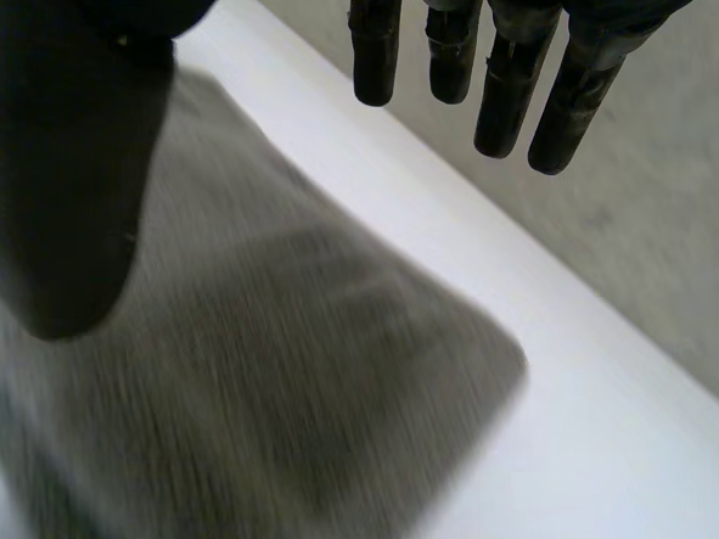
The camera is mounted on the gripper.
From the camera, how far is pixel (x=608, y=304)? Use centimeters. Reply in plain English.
From the viewpoint of this photo, pixel (x=608, y=304) is 60.0 centimeters away.
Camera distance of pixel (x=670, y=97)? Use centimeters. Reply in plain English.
Pixel (x=670, y=97) appears at a camera distance of 53.3 centimeters.
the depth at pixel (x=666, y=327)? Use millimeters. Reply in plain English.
The camera sees pixel (x=666, y=327) at a depth of 573 millimeters.
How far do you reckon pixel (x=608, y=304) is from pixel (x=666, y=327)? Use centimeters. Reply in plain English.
Taking depth into account, pixel (x=608, y=304) and pixel (x=666, y=327) are 6.7 centimeters apart.
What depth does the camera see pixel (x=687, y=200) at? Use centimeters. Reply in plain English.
Along the camera's viewing axis, pixel (x=687, y=200) is 54.1 centimeters out.
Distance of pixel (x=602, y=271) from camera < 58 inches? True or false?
true
